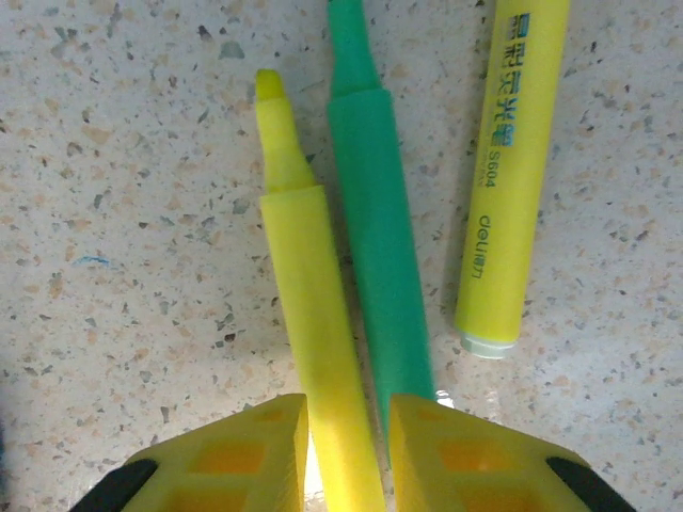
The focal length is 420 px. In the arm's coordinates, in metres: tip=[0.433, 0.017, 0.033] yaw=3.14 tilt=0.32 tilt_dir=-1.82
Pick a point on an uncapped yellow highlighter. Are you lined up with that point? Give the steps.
Uncapped yellow highlighter: pixel (305, 267)
Spot straight below the gripper: (347, 403)
Error right in the image ≈ -0.009 m
Error up in the image ≈ 0.033 m
Image right, in the arm's axes = (cos(yaw), sin(yaw)) = (cos(3.14), sin(3.14)) = (-1.000, 0.002)
Image up, in the arm's axes = (-sin(yaw), cos(yaw)) = (-0.002, -1.000)
Move = error right · image right + error up · image up = -0.009 · (-1.000, 0.002) + 0.033 · (-0.002, -1.000) = (0.009, -0.033) m
Target = tip + move = (0.433, 0.017) + (0.009, -0.033) = (0.442, -0.016) m
Distance to move = √(0.009² + (-0.033)²) = 0.034 m
Lined up (within 0.02 m)? 0.034 ≥ 0.02, so no
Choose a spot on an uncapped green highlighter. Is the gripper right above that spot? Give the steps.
Uncapped green highlighter: pixel (384, 256)
Spot straight below the gripper: (347, 403)
Error right in the image ≈ 0.008 m
Error up in the image ≈ 0.035 m
Image right, in the arm's axes = (cos(yaw), sin(yaw)) = (cos(3.14), sin(3.14)) = (-1.000, 0.002)
Image up, in the arm's axes = (-sin(yaw), cos(yaw)) = (-0.002, -1.000)
Move = error right · image right + error up · image up = 0.008 · (-1.000, 0.002) + 0.035 · (-0.002, -1.000) = (-0.008, -0.035) m
Target = tip + move = (0.433, 0.017) + (-0.008, -0.035) = (0.425, -0.018) m
Distance to move = √((-0.008)² + (-0.035)²) = 0.036 m
Lined up (within 0.02 m)? 0.036 ≥ 0.02, so no
